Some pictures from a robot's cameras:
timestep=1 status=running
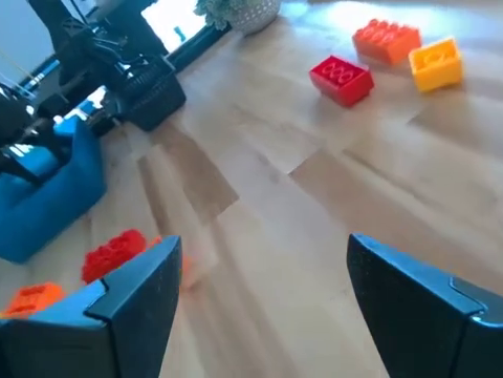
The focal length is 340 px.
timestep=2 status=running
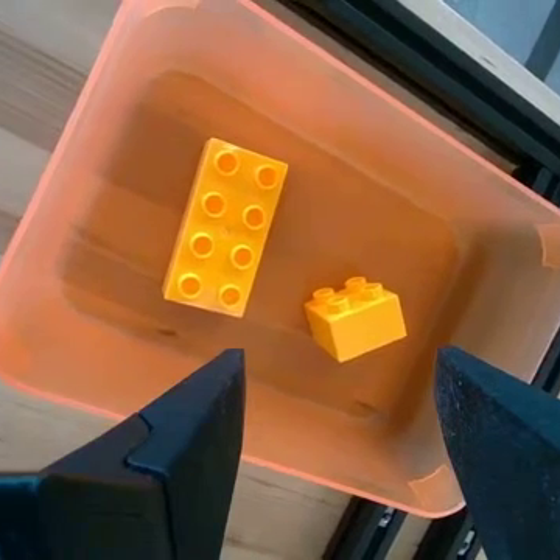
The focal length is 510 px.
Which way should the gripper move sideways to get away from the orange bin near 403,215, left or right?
Left.
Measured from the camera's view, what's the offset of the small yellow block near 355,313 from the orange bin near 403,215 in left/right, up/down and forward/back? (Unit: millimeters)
27 mm left; 45 mm down; 36 mm back.
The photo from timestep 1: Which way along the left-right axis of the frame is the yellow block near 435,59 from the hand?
Right.
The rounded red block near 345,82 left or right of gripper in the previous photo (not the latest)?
Right.
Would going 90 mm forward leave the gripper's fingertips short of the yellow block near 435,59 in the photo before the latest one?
Yes.
